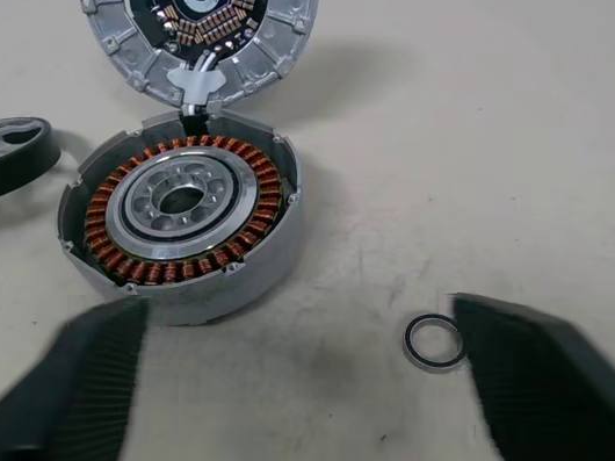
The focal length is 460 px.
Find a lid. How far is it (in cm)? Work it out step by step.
Position in the image: (192, 42)
Edge pixels: (103, 46), (303, 46)
Size in pixels = 303 - 103 = 200 px
Physical size ≈ 8.1 cm
Depth = focal length × physical size / size in pixels = 460 × 8.1 / 200 = 18.6 cm
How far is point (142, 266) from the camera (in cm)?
16.0
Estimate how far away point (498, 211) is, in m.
0.175
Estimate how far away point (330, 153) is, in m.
0.211
